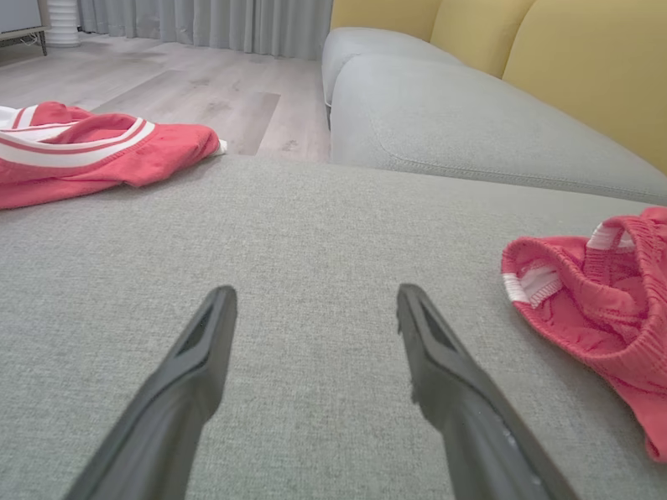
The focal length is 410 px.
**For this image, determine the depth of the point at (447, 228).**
Approx. 0.34 m.

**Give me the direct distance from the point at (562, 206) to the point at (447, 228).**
Approx. 0.16 m.

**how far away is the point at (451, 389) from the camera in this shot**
Approx. 0.08 m.

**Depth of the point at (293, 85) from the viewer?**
Approx. 2.54 m.

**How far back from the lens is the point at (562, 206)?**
Approx. 0.42 m.

